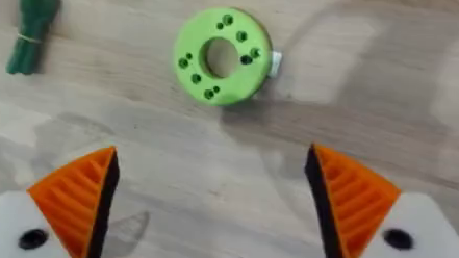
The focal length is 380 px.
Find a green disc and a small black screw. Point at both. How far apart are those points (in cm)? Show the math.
Green disc: at (218, 23), depth ≈ 34.0 cm
Small black screw: at (32, 238), depth ≈ 11.5 cm
Gap across the image ≈ 14.7 cm
Depth gap = 34.0 − 11.5 = 22.5 cm
Distance = √(gap across the image² + depth gap²) = √(14.7² + 22.5²) = 26.9 cm
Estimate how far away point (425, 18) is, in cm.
30.5
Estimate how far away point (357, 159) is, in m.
0.347
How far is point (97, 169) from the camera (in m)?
0.157
